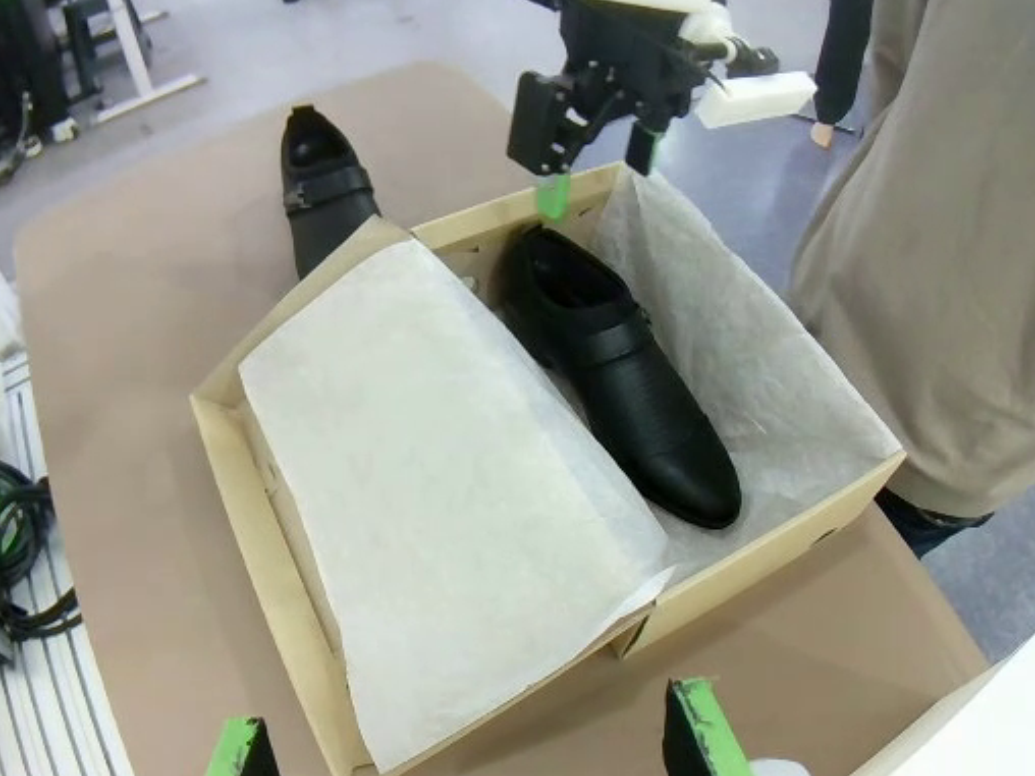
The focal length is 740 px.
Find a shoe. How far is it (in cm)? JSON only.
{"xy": [575, 314], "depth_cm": 49.4}
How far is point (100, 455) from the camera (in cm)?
63.3
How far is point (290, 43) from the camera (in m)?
2.544
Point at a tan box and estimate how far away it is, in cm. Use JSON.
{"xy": [469, 237], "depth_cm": 49.8}
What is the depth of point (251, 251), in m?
0.728
